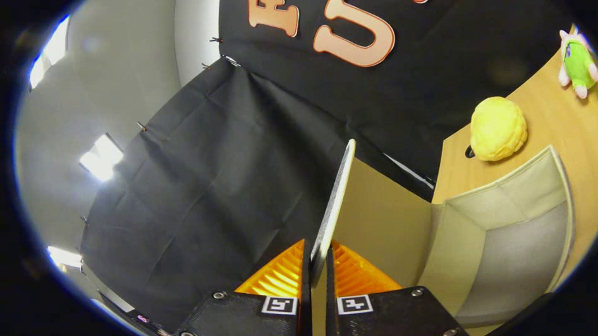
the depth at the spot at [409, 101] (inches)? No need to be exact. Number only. 26
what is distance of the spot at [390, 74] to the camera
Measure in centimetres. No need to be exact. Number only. 61
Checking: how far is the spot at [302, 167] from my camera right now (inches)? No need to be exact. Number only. 34
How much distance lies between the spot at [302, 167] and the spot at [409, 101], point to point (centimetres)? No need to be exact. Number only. 53
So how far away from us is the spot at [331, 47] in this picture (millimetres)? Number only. 651
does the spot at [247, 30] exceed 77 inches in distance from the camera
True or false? false
